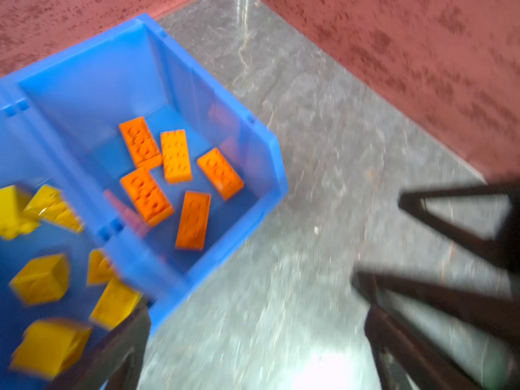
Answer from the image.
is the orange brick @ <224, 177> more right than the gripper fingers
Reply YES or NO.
NO.
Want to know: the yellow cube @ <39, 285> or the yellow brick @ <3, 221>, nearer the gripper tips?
The yellow cube.
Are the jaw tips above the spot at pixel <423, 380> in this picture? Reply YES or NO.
YES.
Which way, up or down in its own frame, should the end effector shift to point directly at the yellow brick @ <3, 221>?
Down.
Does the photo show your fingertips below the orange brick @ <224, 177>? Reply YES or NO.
YES.
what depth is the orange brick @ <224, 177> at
29.1 centimeters.
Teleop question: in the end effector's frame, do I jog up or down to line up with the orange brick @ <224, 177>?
Down.
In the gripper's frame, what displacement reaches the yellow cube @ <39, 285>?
Left: 21.6 centimeters, then down: 8.7 centimeters, then forward: 9.9 centimeters.
